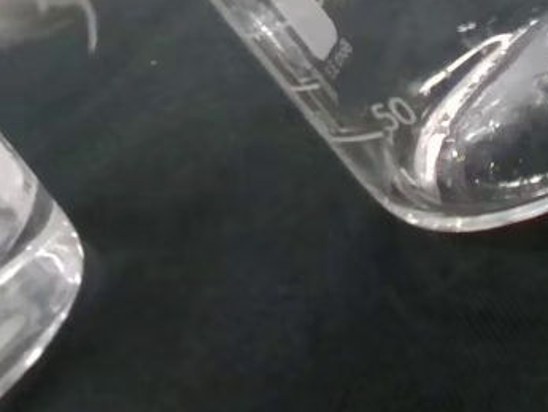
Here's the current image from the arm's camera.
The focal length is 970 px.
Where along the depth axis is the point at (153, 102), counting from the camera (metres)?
about 0.234m
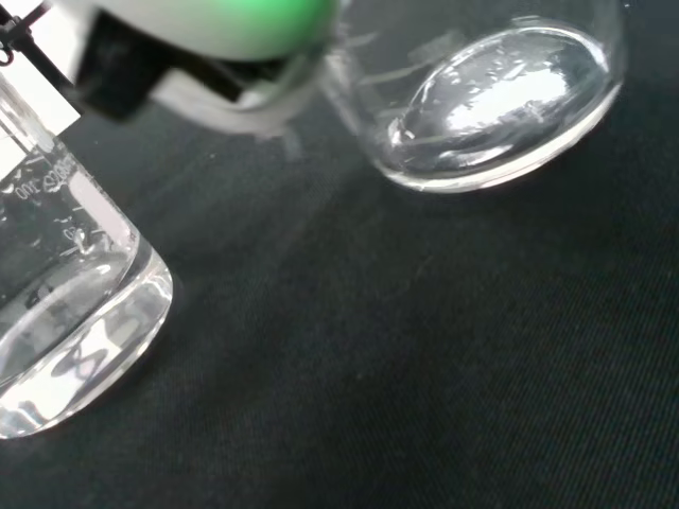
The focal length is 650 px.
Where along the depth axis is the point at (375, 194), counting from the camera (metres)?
about 0.167m
